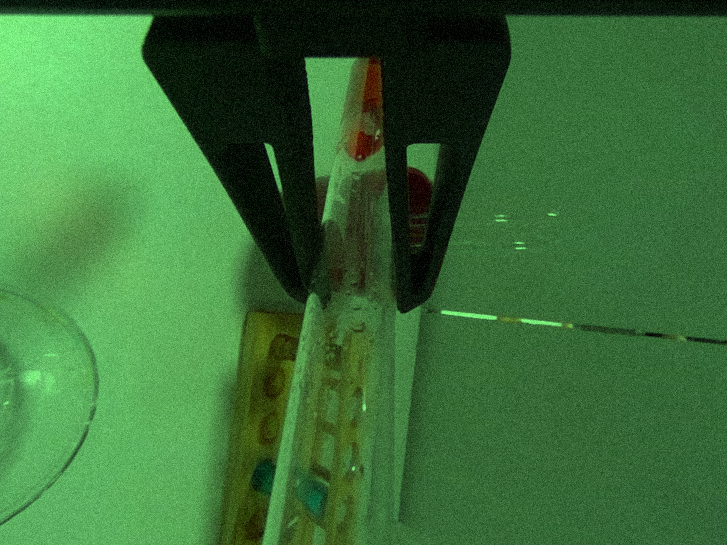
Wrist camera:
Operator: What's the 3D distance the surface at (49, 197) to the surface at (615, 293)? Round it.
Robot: 15 in
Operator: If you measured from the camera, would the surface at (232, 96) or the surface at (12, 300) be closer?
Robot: the surface at (232, 96)
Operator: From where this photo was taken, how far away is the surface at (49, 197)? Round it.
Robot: 9 in
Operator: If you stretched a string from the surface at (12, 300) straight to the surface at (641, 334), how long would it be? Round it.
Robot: 16 in
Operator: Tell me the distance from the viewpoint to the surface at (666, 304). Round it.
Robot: 15 in
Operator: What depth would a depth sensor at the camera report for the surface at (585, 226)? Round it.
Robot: 16 in
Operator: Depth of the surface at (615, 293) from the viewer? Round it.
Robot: 15 in
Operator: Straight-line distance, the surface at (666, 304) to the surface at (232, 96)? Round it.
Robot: 16 in
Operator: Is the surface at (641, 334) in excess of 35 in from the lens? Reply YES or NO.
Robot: NO
